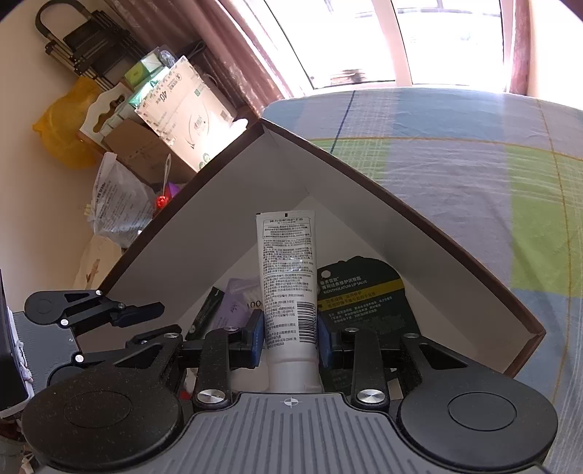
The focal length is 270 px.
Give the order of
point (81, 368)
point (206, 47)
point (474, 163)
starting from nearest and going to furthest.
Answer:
point (81, 368), point (474, 163), point (206, 47)

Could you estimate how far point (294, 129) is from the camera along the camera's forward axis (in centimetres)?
37.4

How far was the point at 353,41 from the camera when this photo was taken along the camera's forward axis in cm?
117.9

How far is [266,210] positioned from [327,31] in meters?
1.518

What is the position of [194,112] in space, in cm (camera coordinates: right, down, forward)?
(-37.4, -54.5, 91.5)

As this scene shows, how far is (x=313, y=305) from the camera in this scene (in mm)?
130

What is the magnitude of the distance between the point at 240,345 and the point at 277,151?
0.193 metres

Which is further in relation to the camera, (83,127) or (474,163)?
(83,127)

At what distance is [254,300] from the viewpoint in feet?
0.841

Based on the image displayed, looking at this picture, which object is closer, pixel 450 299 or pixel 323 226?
pixel 450 299

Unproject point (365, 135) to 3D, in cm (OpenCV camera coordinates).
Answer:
(9.5, -14.9, 31.5)

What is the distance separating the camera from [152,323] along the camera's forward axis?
0.287m

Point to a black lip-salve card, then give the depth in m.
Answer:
(364, 292), 0.218 m

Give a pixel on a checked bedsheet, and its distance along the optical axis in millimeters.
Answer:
(456, 175), 242 millimeters

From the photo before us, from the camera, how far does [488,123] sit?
244 mm

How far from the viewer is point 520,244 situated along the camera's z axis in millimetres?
185

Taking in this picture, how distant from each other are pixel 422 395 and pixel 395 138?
0.311m

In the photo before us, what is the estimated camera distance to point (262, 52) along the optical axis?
106.0 centimetres

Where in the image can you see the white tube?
(288, 270)

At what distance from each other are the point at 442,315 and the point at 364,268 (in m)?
0.080
